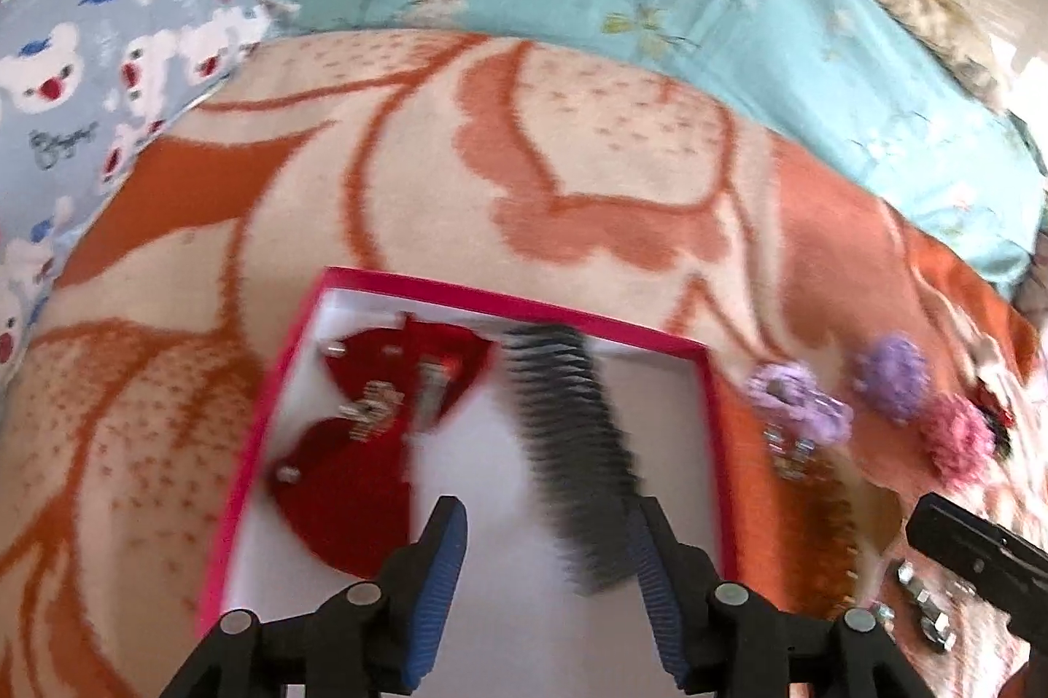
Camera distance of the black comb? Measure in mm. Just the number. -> 210
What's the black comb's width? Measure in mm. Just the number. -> 48
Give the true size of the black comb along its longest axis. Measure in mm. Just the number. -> 130
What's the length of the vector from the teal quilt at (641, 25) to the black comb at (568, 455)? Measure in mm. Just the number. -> 388
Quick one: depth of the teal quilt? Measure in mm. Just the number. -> 305
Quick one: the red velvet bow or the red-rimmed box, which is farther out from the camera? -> red-rimmed box
